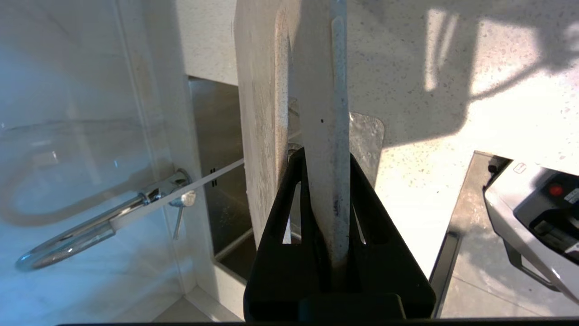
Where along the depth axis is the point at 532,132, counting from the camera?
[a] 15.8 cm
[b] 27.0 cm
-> b
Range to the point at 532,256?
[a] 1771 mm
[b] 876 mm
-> b
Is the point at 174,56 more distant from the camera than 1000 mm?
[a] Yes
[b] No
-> b
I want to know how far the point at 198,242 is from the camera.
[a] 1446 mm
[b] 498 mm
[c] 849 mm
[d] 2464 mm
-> c
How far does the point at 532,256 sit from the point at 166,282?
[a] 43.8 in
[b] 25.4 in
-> a
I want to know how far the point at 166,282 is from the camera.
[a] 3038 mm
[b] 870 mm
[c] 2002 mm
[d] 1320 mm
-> b
